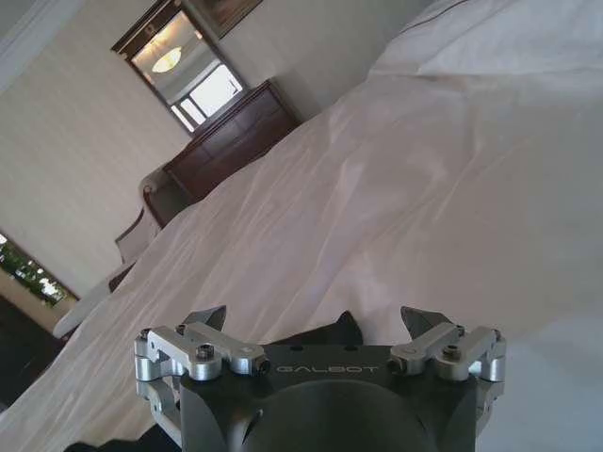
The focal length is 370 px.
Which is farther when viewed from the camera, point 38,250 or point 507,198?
point 38,250

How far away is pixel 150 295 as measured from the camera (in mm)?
819

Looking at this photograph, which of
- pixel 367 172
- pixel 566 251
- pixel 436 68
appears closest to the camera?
pixel 566 251

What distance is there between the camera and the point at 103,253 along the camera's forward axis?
4.01m

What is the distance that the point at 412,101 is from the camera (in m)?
0.68

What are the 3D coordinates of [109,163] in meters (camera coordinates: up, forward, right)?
(0.649, 3.599, -1.833)

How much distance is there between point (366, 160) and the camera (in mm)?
551

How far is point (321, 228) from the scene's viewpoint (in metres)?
0.50

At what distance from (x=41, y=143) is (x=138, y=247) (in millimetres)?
1333

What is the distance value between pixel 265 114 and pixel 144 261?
195.3cm

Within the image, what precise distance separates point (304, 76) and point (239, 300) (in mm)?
3127

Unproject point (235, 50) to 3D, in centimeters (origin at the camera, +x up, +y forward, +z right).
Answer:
(155.1, 317.5, -53.4)

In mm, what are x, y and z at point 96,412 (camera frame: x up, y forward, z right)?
(-241, 480, -263)

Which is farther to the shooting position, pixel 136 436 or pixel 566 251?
pixel 136 436

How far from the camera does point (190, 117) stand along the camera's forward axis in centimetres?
338.1

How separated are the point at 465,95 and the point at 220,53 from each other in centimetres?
304.1

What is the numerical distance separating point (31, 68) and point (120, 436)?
12.977 feet

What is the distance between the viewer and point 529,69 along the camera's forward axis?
44.5 cm

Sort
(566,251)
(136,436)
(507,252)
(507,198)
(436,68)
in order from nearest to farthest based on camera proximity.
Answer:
(566,251), (507,252), (507,198), (136,436), (436,68)

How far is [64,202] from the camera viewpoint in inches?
148.56

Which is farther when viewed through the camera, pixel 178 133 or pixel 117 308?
pixel 178 133

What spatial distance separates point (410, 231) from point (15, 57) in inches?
161.83

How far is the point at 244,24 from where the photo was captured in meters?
3.09
